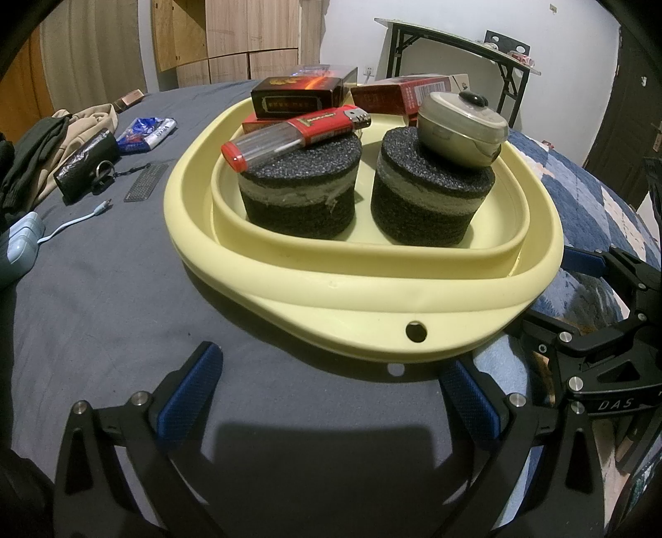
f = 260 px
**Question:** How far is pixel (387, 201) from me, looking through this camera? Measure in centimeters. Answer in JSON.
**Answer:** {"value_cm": 12.6}

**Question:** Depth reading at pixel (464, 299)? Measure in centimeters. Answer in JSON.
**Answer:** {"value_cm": 8.2}

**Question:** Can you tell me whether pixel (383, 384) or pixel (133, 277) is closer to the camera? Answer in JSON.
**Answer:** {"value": "pixel (383, 384)"}

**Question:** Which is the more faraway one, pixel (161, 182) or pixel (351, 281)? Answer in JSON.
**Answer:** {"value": "pixel (161, 182)"}

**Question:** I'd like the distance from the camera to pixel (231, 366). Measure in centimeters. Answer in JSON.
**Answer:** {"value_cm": 10.3}

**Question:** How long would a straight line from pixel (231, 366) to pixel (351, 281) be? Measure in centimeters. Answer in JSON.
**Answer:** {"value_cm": 6.7}

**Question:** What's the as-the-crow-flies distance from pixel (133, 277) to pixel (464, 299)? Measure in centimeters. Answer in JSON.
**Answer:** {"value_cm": 17.4}

